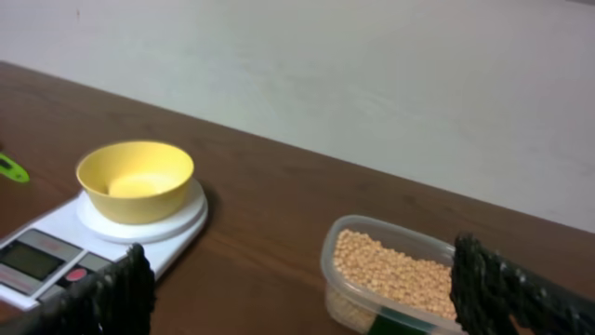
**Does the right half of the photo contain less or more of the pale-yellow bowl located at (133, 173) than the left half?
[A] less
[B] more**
A

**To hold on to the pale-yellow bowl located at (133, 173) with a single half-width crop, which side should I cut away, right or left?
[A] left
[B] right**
B

